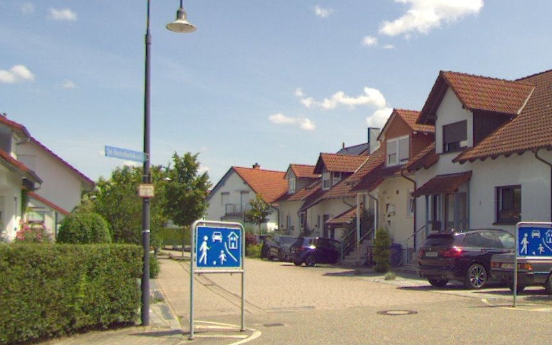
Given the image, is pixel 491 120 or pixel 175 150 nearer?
pixel 491 120

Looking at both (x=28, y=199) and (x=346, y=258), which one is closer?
(x=346, y=258)

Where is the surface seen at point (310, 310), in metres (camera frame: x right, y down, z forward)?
(0.67, 2.50, 11.70)

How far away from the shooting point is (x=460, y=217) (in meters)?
23.6

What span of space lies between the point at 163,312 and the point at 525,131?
1412 centimetres

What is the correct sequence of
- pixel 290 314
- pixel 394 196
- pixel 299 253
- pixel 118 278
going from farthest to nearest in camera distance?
pixel 299 253 > pixel 394 196 > pixel 290 314 > pixel 118 278

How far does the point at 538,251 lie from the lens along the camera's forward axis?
40.6 ft

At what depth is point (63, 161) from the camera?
36.4 m

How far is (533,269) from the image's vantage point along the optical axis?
1477 cm

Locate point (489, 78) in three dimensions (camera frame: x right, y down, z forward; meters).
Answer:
(8.81, -3.74, 25.09)

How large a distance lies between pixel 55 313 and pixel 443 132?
19.6 meters

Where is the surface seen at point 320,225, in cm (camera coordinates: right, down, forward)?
(330, 370, 4522)

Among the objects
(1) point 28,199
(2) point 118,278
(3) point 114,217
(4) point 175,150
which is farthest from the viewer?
(4) point 175,150

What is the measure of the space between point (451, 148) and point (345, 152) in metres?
21.1

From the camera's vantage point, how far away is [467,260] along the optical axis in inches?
669

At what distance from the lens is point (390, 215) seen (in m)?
31.1

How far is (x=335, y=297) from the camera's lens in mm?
13997

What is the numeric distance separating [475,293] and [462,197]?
10787 mm

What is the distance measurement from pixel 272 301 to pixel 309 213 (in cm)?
3355

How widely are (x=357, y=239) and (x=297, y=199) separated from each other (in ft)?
58.0

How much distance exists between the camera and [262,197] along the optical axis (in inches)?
2060

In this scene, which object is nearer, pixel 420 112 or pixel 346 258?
pixel 420 112

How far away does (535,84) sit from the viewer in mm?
25457
